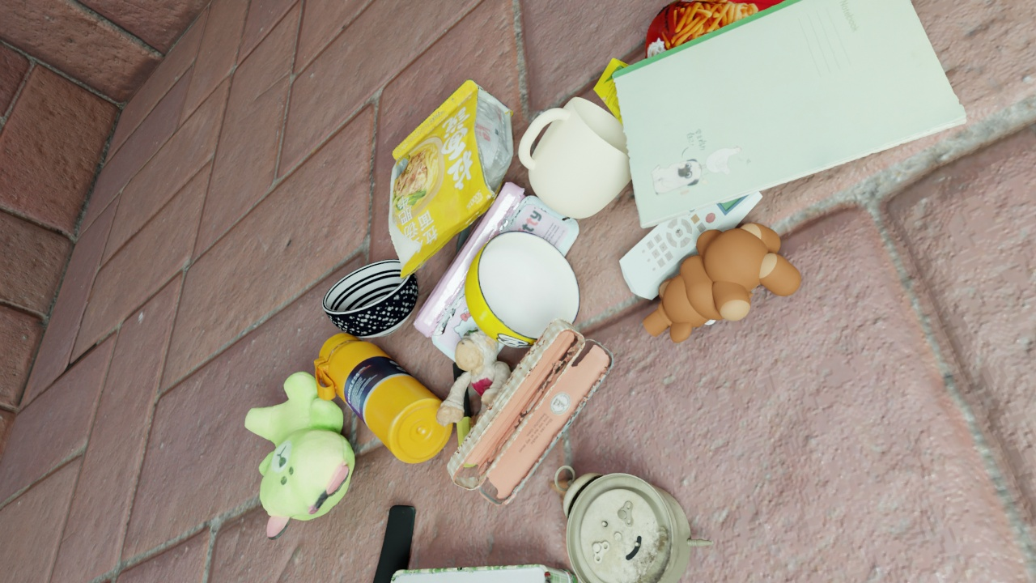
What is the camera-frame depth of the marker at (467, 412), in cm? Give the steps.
Opposite edges: (455, 363), (459, 447)
Actual size across the view ≈ 9.0 cm
Size in pixels = √((459 - 455)² + (447 - 363)²) = 84 px
Focal length ≈ 740 px
Distance = focal length · actual size / size in pixels = 740 · 9.0 / 84 = 79.3 cm
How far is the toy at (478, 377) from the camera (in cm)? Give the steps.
Opposite edges: (479, 329), (452, 424)
Actual size across the view ≈ 10.0 cm
Size in pixels = √((479 - 452)² + (424 - 329)²) = 99 px
Distance = focal length · actual size / size in pixels = 740 · 10.0 / 99 = 74.7 cm
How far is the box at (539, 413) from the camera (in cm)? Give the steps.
Opposite edges: (582, 334), (466, 489)
Actual size across the view ≈ 17.9 cm
Size in pixels = √((582 - 466)² + (489 - 334)²) = 194 px
Distance = focal length · actual size / size in pixels = 740 · 17.9 / 194 = 68.3 cm
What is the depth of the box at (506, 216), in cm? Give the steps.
Opposite edges: (543, 202), (448, 358)
Actual size across the view ≈ 20.3 cm
Size in pixels = √((543 - 448)² + (358 - 202)²) = 183 px
Distance = focal length · actual size / size in pixels = 740 · 20.3 / 183 = 82.1 cm
